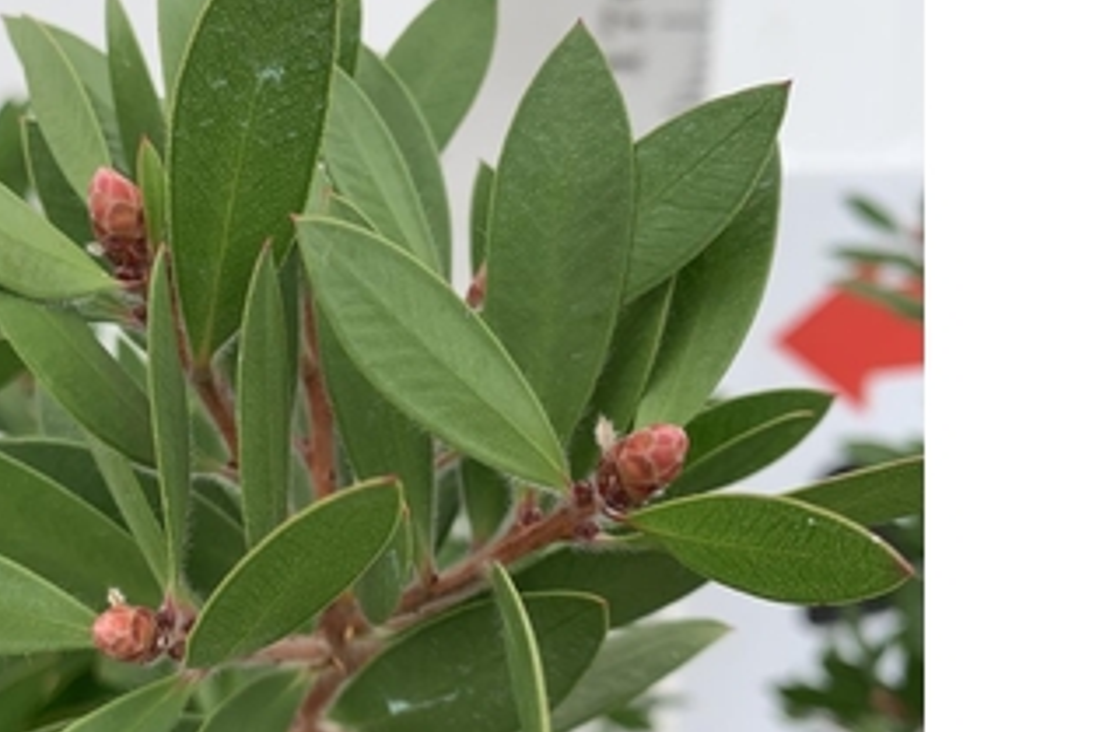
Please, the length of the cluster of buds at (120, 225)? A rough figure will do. 17 mm.
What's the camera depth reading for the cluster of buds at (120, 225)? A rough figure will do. 347 mm.
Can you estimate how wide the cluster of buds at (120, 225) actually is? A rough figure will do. 7 mm.
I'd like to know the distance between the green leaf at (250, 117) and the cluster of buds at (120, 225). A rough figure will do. 27 mm.
